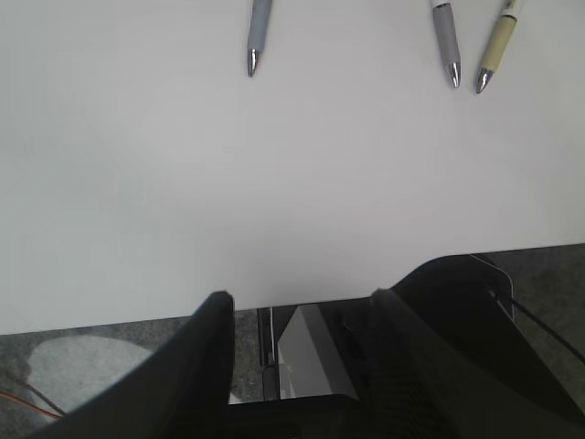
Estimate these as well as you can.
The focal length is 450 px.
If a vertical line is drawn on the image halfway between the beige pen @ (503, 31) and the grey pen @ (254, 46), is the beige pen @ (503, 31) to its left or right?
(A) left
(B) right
(B) right

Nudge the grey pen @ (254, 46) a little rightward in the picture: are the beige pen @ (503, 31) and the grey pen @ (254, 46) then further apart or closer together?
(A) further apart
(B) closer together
(B) closer together

